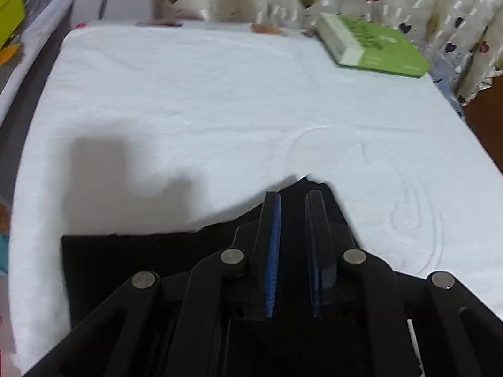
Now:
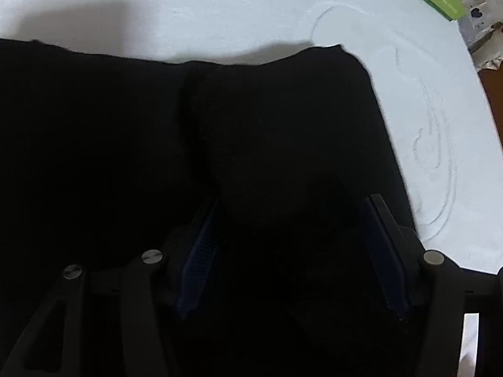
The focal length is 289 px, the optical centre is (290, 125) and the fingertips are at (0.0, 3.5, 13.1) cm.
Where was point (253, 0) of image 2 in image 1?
[235, 162]
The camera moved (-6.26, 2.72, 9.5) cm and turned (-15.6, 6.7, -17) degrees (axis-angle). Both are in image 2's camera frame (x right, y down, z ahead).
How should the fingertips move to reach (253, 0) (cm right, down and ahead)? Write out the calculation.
In image 1: (235, 162)
Lens distortion: too large to triangulate
Depth ≈ 20.4 cm
Right of the camera ≈ -2.8 cm
Down from the camera ≈ -9.6 cm
From the fingertips = (right, down, depth) − fingertips = (-2.8, -9.6, 20.4) − (0.0, 3.5, 13.1) = (-2.8, -13.1, 7.3) cm
Between the fingers? no
